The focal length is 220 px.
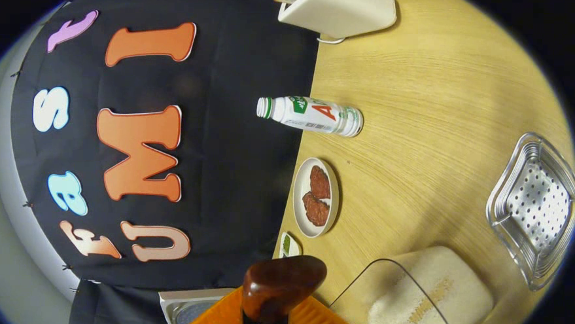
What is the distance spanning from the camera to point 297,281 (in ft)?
0.232

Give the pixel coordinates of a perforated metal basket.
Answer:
(534, 209)

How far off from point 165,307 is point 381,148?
55.9cm

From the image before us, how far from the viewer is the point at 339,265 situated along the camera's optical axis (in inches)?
15.44

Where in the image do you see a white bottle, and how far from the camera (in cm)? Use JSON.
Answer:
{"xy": [310, 115], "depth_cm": 33.2}

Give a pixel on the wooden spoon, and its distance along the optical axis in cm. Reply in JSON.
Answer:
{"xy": [282, 284], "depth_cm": 6.9}

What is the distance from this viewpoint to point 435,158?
0.720 feet

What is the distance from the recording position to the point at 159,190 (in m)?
0.631

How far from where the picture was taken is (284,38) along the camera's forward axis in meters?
0.563

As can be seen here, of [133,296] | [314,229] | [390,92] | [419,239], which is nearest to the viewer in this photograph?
[419,239]

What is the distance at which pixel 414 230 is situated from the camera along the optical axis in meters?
0.237

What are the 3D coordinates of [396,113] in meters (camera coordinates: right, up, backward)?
(0.169, 0.090, -0.289)

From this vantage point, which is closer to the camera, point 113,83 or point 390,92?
point 390,92

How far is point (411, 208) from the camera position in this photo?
0.251 meters

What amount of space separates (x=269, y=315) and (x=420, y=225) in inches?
9.62

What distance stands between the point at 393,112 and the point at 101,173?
0.857 metres

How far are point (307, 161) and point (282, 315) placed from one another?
0.473 meters

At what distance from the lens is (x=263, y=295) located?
0.067 meters

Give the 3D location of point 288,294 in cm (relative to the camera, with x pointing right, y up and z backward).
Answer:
(0.2, -6.0, -6.8)

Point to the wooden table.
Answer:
(431, 81)
